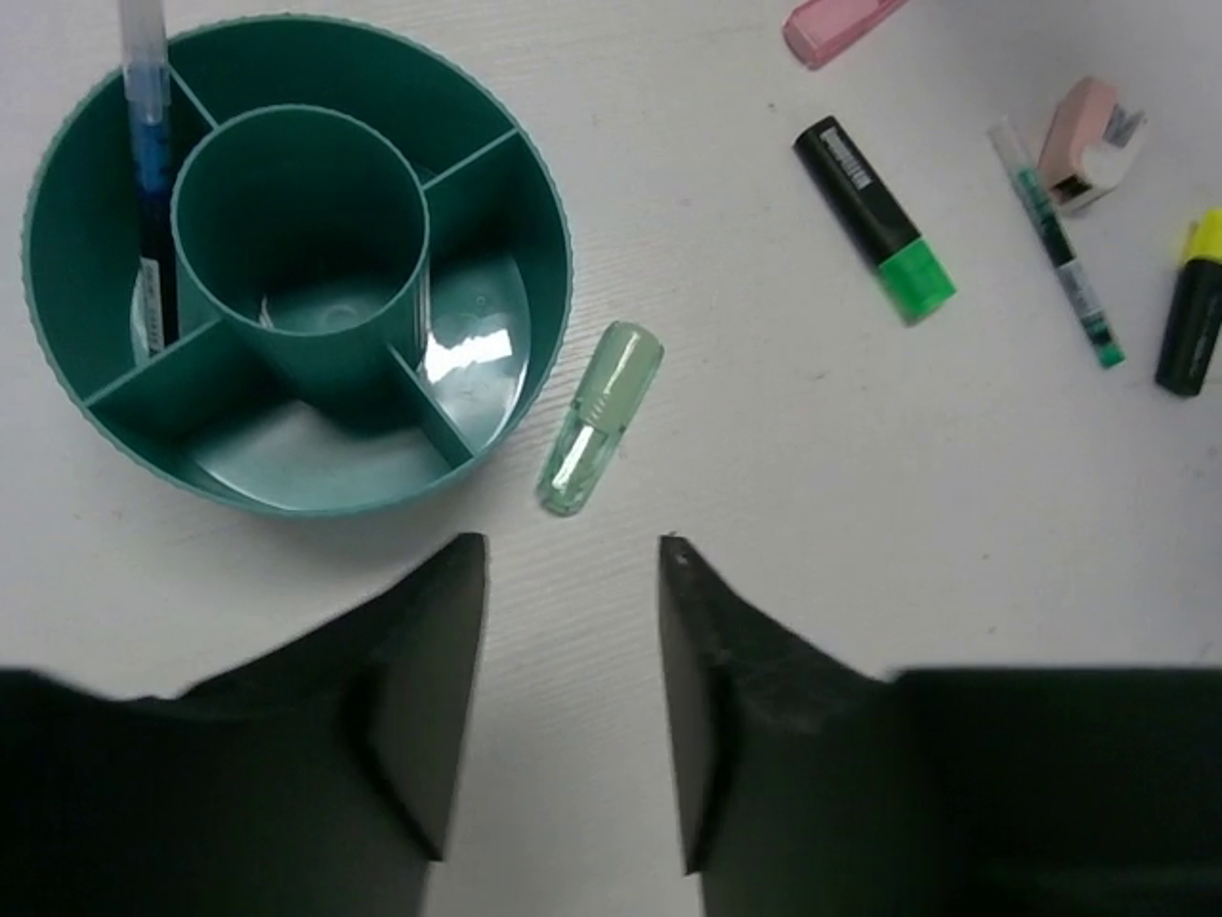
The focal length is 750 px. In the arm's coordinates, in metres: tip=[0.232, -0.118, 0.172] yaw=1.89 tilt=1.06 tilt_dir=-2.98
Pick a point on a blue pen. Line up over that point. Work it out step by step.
Blue pen: at (146, 48)
Where the gripper would land: (482, 566)
Error right in the image ≈ -0.103 m
Error up in the image ≈ 0.133 m
Image right, in the arm's axes = (cos(yaw), sin(yaw)) = (cos(1.89), sin(1.89)) = (-0.314, 0.949)
Image up, in the arm's axes = (-sin(yaw), cos(yaw)) = (-0.949, -0.314)
Move = error right * image right + error up * image up = -0.103 * (-0.314, 0.949) + 0.133 * (-0.949, -0.314) = (-0.094, -0.140) m
New position = tip + move = (0.232, -0.118) + (-0.094, -0.140) = (0.138, -0.258) m
Length of the move = sqrt((-0.094)^2 + (-0.140)^2) = 0.169 m
Lined up before the move (within 0.02 m)? 0.169 >= 0.02, so no
